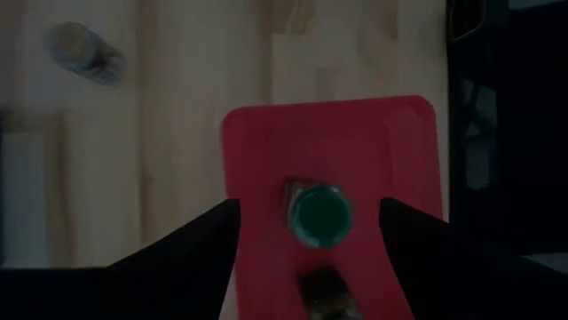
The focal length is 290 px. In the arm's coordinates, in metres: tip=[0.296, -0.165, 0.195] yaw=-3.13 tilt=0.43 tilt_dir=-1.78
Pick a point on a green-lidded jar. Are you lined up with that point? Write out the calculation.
Green-lidded jar: at (320, 214)
Where the gripper would land: (277, 193)
Gap right in the image ~ 0.025 m
Gap up in the image ~ -0.011 m
Image right, in the arm's axes = (cos(yaw), sin(yaw)) = (cos(-3.13), sin(-3.13)) = (-1.000, -0.012)
Image up, in the arm's axes = (-sin(yaw), cos(yaw)) = (0.012, -1.000)
Move = gap right * image right + gap up * image up = 0.025 * (-1.000, -0.012) + (-0.011) * (0.012, -1.000) = (-0.025, 0.011) m
Goal = tip + move = (0.296, -0.165) + (-0.025, 0.011) = (0.271, -0.154) m
Distance to move = sqrt((-0.025)**2 + 0.011**2) = 0.027 m
Lined up (within 0.02 m)? 0.027 >= 0.02, so no
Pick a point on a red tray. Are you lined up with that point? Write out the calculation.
Red tray: at (265, 152)
Where the gripper would land: (277, 193)
Gap right in the image ~ -0.012 m
Gap up in the image ~ 0.044 m
Image right, in the arm's axes = (cos(yaw), sin(yaw)) = (cos(-3.13), sin(-3.13)) = (-1.000, -0.012)
Image up, in the arm's axes = (-sin(yaw), cos(yaw)) = (0.012, -1.000)
Move = gap right * image right + gap up * image up = -0.012 * (-1.000, -0.012) + 0.044 * (0.012, -1.000) = (0.013, -0.044) m
Goal = tip + move = (0.296, -0.165) + (0.013, -0.044) = (0.309, -0.209) m
Distance to move = sqrt(0.013**2 + (-0.044)**2) = 0.046 m
Lined up (within 0.02 m)? 0.046 >= 0.02, so no
